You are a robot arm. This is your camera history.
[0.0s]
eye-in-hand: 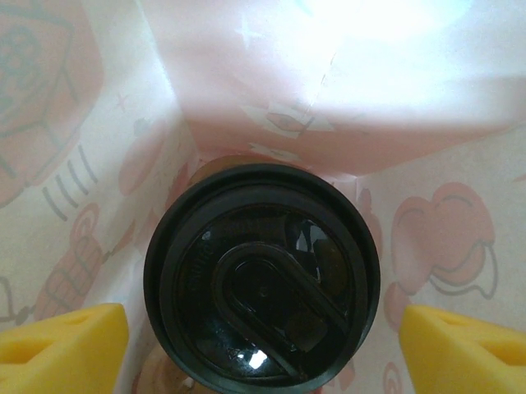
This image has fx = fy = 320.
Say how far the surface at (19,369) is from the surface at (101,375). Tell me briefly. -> About 1.0 inches apart.
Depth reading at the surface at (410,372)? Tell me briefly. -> Estimated at 3.5 inches.
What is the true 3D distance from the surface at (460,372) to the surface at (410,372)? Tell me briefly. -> Roughly 1.0 inches in a straight line.
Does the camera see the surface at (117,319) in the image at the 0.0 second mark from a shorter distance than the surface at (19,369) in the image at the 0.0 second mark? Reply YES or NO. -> NO
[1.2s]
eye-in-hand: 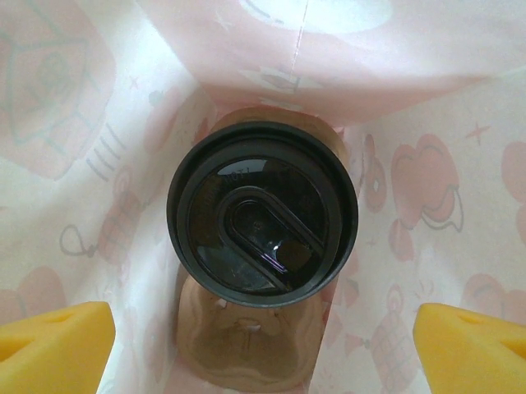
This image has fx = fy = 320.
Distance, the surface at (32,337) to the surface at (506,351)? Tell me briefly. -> Close to 3.9 inches.
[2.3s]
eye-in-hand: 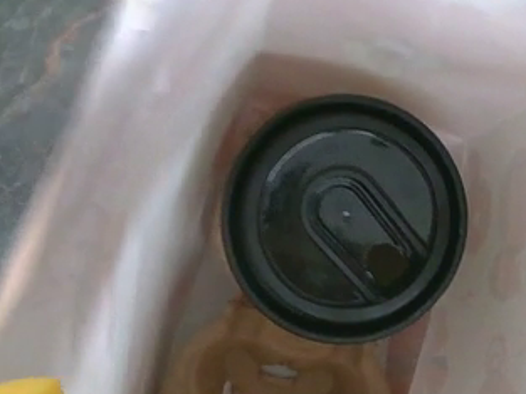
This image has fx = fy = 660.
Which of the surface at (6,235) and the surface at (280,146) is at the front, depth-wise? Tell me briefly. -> The closer one is the surface at (280,146).
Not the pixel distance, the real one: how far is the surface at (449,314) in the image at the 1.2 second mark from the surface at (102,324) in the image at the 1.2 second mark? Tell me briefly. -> My estimate is 3.6 inches.
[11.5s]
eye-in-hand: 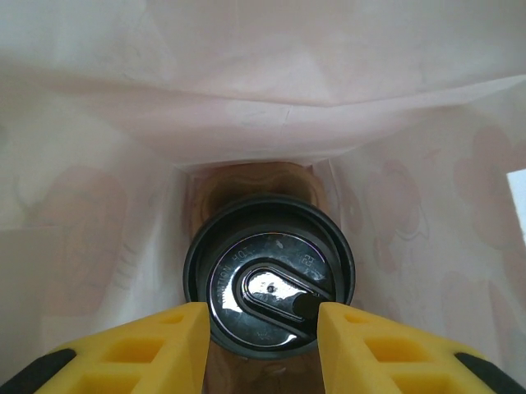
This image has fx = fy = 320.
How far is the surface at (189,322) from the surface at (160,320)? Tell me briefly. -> Around 0.3 inches, point to point.
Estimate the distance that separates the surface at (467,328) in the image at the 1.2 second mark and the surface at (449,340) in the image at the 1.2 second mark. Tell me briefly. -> I'd say 0.3 inches.
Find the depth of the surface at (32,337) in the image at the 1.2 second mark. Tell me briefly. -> Somewhere near 2.7 inches.
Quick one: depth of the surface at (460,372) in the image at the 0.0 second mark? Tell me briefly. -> About 2.7 inches from the camera.
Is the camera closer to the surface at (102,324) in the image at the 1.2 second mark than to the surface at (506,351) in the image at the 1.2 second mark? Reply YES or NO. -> NO
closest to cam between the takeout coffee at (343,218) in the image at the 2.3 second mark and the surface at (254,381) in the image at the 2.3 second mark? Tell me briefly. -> That would be the takeout coffee at (343,218) in the image at the 2.3 second mark.
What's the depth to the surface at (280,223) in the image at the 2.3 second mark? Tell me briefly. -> Depth: 8.8 inches.
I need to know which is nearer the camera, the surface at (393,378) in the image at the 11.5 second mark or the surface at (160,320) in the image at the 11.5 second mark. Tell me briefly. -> It's the surface at (393,378) in the image at the 11.5 second mark.
